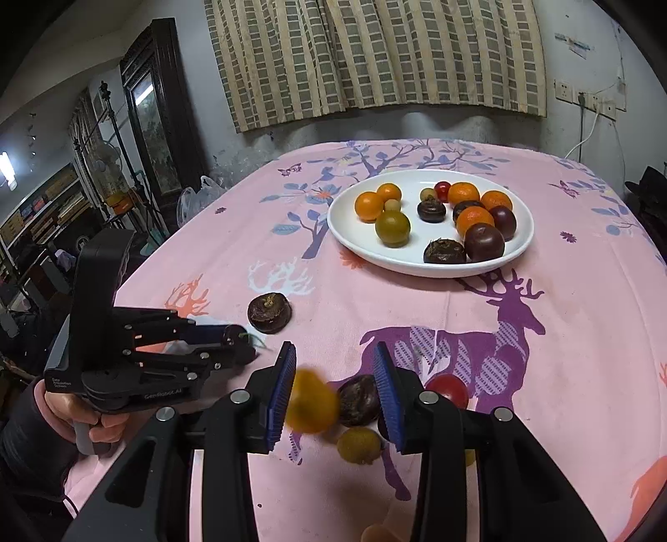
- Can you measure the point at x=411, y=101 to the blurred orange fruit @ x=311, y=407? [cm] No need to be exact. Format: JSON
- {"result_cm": 107}
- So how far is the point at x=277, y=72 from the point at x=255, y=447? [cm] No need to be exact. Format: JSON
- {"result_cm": 132}
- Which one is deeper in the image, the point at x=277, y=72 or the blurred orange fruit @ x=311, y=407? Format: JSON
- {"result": "point at x=277, y=72"}
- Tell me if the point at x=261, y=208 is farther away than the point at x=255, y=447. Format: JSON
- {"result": true}
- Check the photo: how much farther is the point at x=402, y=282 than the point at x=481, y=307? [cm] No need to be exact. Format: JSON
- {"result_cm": 4}
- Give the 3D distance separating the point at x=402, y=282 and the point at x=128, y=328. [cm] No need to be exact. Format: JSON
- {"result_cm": 25}
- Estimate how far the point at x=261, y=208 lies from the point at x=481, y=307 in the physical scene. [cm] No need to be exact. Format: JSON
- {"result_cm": 39}
